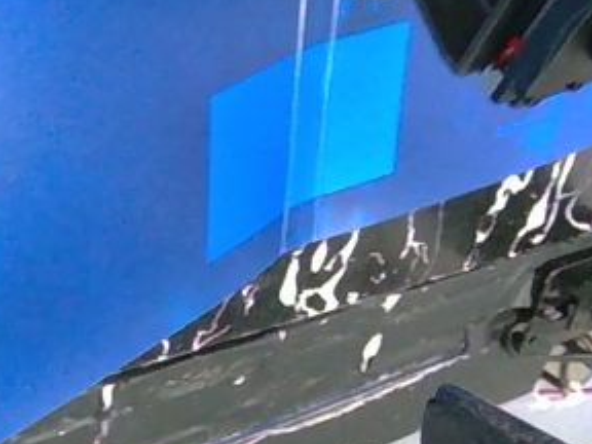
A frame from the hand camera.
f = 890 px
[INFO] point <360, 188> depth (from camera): 411 mm.
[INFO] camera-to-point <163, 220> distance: 344 mm.
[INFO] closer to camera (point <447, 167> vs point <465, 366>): Point <447, 167>.
